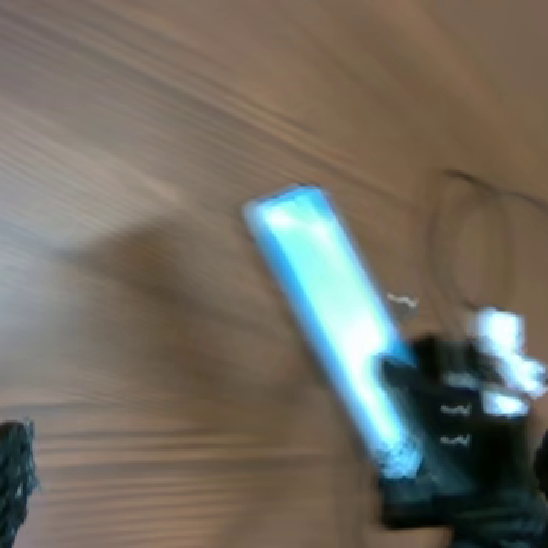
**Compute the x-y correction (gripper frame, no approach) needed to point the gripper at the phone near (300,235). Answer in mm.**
right by 15 millimeters / down by 26 millimeters

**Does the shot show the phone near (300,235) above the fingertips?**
yes

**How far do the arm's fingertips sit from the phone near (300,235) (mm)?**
about 181 millimeters

